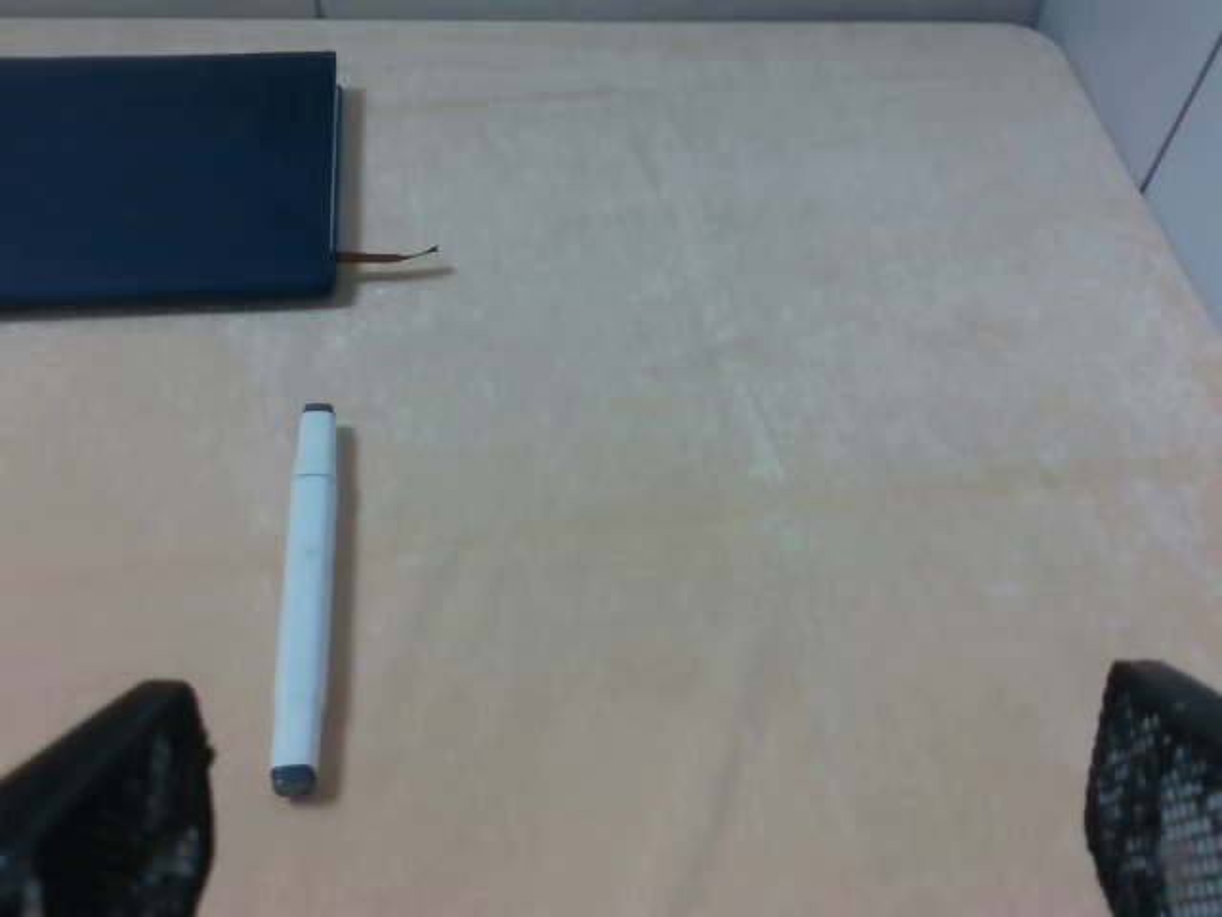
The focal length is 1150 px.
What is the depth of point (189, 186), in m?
0.51
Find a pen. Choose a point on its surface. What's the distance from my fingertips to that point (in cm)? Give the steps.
Where the fingertips would meet: at (651, 761), depth ≈ 12.0 cm
Pen: at (302, 654), depth ≈ 37.3 cm
Forward = object depth - fingertip depth = 37.3 - 12.0 = 25.3 cm
Right of the fingertips ≈ -10.3 cm
Down from the fingertips ≈ 3.0 cm
Distance = √(forward² + right² + down²) = √(25.3² + (-10.3)² + 3.0²) = 27.5 cm
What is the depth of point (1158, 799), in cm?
10.7
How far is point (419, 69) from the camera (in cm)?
61.1
